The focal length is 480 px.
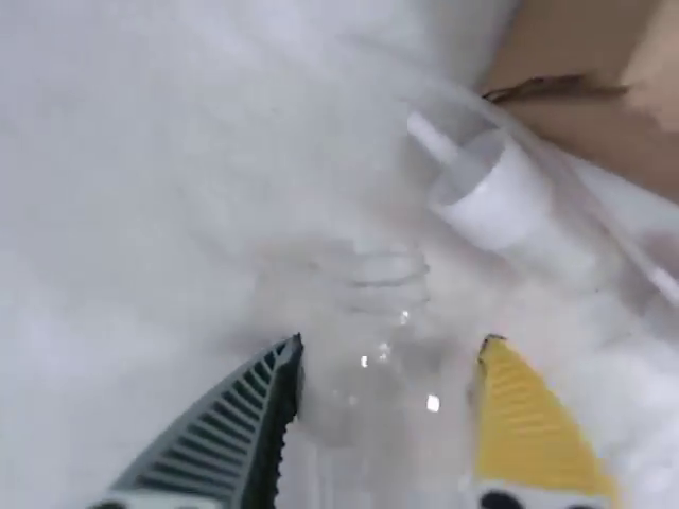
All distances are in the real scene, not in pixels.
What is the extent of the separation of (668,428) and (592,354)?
4.2cm

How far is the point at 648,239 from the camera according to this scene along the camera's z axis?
135 millimetres

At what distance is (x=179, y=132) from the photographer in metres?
0.112

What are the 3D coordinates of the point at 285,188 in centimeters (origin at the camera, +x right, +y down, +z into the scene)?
(-1.4, -1.7, 11.9)

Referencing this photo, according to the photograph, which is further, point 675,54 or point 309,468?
point 309,468

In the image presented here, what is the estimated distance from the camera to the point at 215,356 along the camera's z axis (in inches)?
5.06

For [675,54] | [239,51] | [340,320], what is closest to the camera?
[675,54]

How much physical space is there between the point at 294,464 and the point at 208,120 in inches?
3.75

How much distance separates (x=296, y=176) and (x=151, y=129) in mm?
35

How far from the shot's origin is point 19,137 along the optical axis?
0.108 meters

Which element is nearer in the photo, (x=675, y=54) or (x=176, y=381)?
(x=675, y=54)

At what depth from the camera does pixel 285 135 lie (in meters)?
0.115

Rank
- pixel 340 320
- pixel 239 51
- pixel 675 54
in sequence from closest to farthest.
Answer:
1. pixel 675 54
2. pixel 239 51
3. pixel 340 320

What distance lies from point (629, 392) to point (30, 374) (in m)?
0.172

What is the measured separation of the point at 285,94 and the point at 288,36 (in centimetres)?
1.3

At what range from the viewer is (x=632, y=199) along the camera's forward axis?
0.131 metres

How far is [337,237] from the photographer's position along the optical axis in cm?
12.4

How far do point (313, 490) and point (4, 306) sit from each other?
0.095m

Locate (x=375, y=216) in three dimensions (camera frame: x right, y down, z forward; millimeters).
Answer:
(9, -10, 124)

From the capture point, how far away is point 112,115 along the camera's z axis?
109mm

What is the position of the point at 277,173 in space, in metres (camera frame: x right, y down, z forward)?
(-0.016, -0.020, 0.118)

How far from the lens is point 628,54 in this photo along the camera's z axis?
69mm

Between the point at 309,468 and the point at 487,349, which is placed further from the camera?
the point at 309,468
